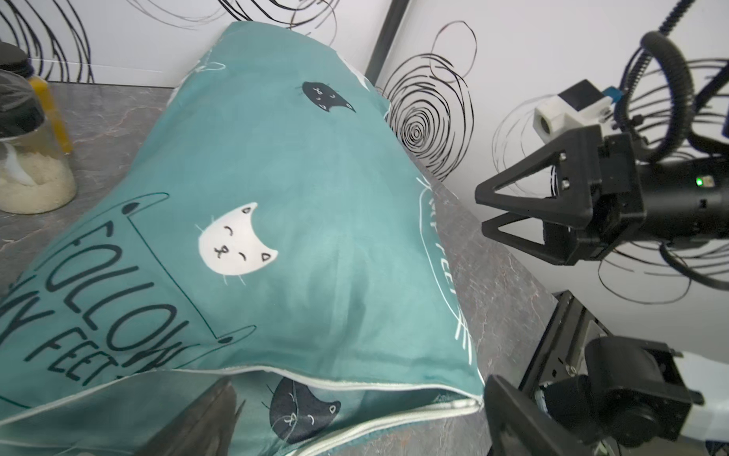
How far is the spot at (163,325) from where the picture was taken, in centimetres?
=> ~16.9 cm
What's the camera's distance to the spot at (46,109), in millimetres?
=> ~265 mm
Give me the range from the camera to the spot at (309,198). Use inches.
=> ~8.5 in
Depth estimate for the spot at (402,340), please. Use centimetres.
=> ~21.0 cm
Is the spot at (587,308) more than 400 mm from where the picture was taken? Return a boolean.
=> True
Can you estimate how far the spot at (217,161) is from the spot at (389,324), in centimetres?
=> ~18.2 cm
